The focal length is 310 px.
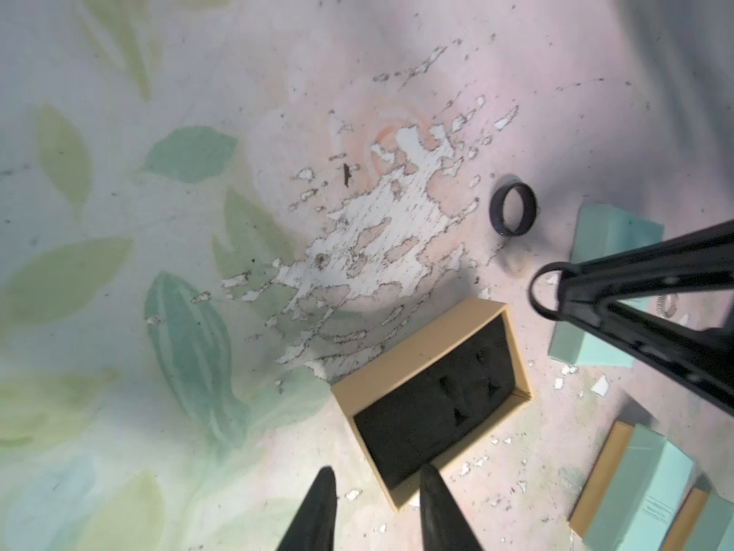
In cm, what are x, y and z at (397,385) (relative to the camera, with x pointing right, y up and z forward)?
(1.1, -3.7, 10.7)

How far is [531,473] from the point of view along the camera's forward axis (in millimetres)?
175

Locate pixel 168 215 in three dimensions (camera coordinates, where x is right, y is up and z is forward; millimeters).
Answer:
(-62, 17, 100)

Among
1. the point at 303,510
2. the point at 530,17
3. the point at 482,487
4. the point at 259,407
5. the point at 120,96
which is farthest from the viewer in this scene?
the point at 482,487

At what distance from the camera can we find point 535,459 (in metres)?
0.175

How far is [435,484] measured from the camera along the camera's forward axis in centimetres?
7.9

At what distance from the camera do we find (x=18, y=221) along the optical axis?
88mm

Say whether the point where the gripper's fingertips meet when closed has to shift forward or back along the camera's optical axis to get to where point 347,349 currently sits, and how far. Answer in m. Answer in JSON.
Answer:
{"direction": "forward", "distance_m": 0.034}

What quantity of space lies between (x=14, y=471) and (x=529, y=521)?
0.793 ft

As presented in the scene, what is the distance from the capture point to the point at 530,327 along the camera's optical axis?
16.2cm

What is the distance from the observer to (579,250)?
0.534 feet

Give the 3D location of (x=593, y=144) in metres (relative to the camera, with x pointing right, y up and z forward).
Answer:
(0.121, 0.065, 0.164)

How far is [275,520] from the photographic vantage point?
122 millimetres

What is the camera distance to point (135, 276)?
9.9 cm

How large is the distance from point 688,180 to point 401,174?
21.0 centimetres

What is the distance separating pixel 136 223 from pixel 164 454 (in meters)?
0.073

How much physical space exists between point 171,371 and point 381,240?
0.086 meters

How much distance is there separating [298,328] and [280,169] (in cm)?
5.4

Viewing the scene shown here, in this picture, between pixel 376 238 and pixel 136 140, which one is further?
pixel 376 238

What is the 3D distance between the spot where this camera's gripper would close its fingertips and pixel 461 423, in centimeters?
4.8

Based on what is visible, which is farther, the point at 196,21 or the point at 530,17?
the point at 530,17

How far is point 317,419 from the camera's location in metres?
0.125

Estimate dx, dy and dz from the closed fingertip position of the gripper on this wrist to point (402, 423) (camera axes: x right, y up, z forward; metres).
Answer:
(0.010, 0.003, 0.022)

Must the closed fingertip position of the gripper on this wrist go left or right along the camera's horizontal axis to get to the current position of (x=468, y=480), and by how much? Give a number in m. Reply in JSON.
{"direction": "right", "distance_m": 0.051}

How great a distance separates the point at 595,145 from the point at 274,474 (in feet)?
0.706

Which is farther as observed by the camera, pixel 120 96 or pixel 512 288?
pixel 512 288

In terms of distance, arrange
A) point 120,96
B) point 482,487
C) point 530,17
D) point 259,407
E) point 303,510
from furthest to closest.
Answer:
1. point 482,487
2. point 530,17
3. point 259,407
4. point 120,96
5. point 303,510
